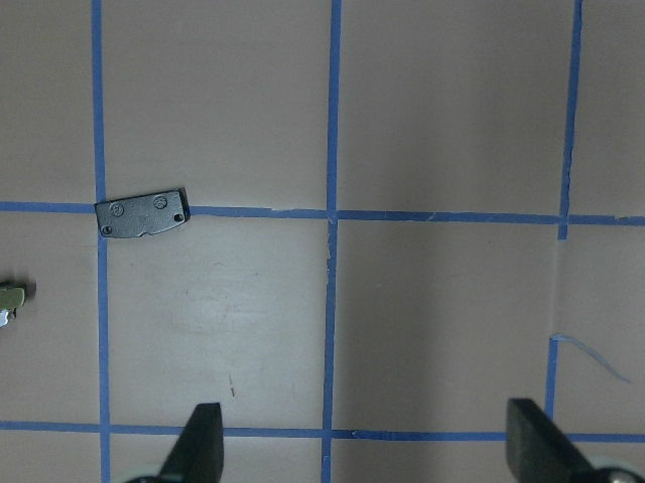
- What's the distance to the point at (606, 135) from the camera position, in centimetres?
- 48.2 cm
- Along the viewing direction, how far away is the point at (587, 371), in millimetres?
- 505 mm
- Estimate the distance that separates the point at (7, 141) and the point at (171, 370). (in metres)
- 0.292 m
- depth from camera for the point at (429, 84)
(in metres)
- 0.476 m
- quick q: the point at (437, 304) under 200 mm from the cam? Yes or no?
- no
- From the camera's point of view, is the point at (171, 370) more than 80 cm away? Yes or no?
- no
